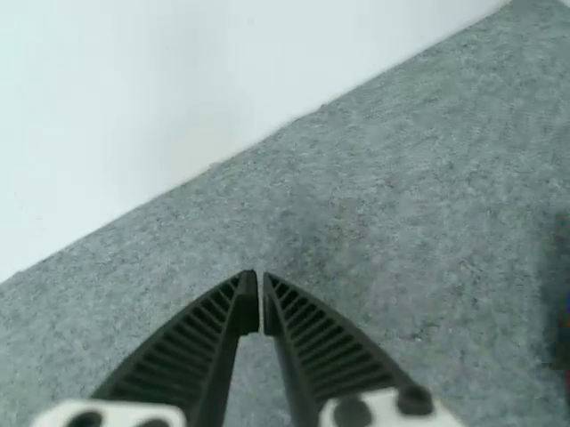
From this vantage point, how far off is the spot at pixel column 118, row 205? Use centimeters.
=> Approximately 40.3 centimeters.
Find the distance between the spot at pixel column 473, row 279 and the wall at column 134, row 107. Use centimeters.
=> Approximately 32.1 centimeters.
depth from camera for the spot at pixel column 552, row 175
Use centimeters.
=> It's 37.6 centimeters away.
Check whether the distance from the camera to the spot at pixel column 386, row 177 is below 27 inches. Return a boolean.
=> True
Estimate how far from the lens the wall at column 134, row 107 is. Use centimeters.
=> Its depth is about 35.4 centimeters.
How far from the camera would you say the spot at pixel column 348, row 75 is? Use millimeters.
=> Close to 468 millimeters.
